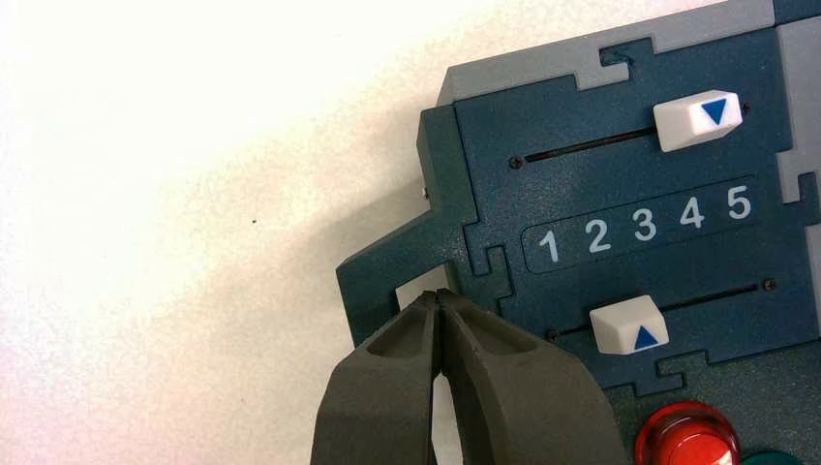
Let's figure out how wide the bottom switch at <628, 322> is. (in cm) Return JSON. -> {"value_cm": 2.1}
What width must the gripper clear to close on the top switch at <696, 118>, in cm? Return JSON. -> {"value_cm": 1.4}
Length of the straight line joining the top switch at <696, 118> and the bottom switch at <628, 322>, in cm? Return JSON. -> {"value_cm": 6.3}
